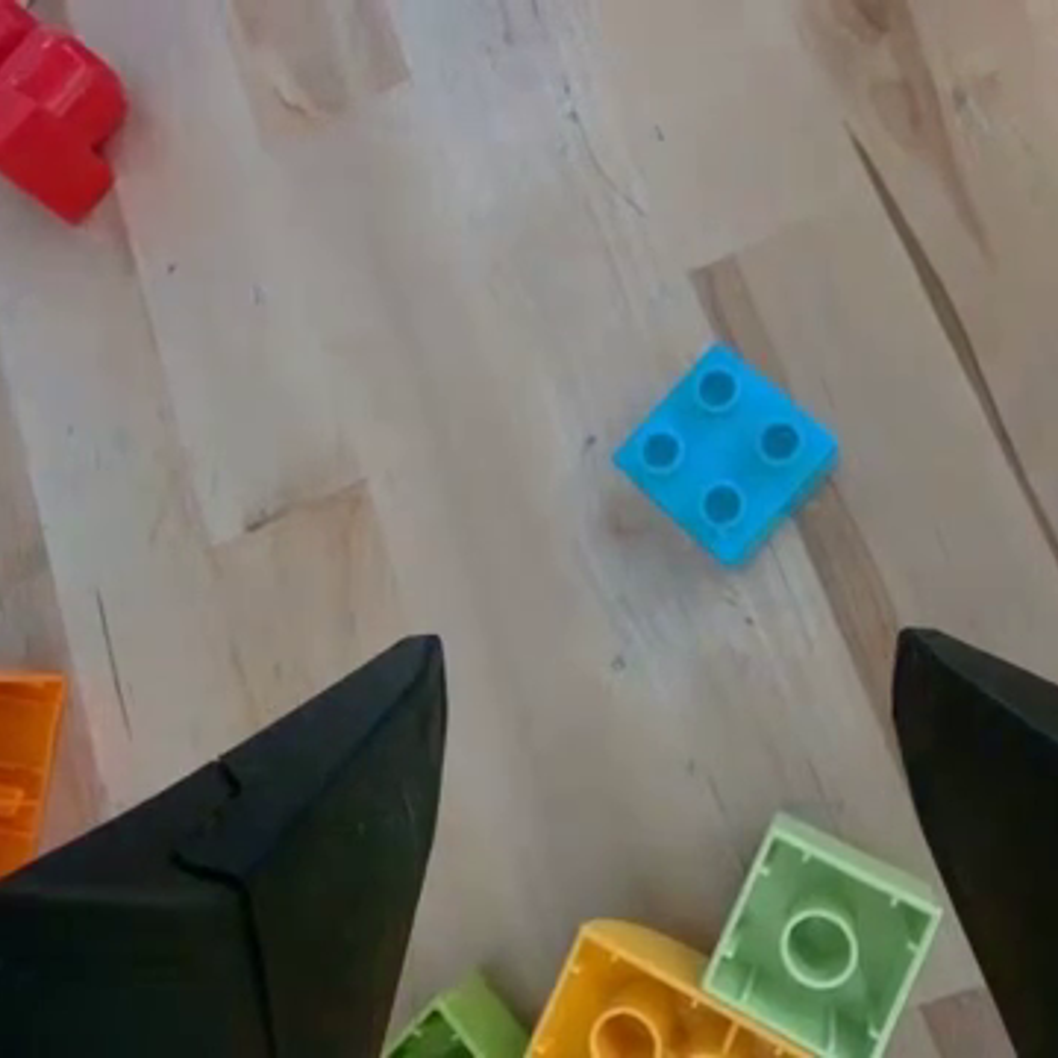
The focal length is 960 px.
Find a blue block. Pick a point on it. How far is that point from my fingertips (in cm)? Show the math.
Where the fingertips would meet: at (692, 687), depth ≈ 10.9 cm
Blue block: at (730, 456), depth ≈ 18.4 cm
Forward = object depth − fingertip depth = 18.4 − 10.9 = 7.5 cm
Right of the fingertips ≈ 1.4 cm
Down from the fingertips ≈ -3.1 cm
Distance = √(forward² + right² + down²) = √(7.5² + 1.4² + (-3.1)²) = 8.2 cm
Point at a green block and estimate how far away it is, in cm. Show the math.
Position in the image: (821, 953)
Opposite edges: (740, 904), (909, 986)
Size in the image = √((909 − 740)² + (986 − 904)²) = 188 px
Real size ≈ 3.1 cm
Depth = focal length × real size / size in the image = 960 × 3.1 / 188 = 15.8 cm
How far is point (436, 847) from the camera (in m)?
0.21
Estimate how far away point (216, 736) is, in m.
0.23
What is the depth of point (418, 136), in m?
0.24
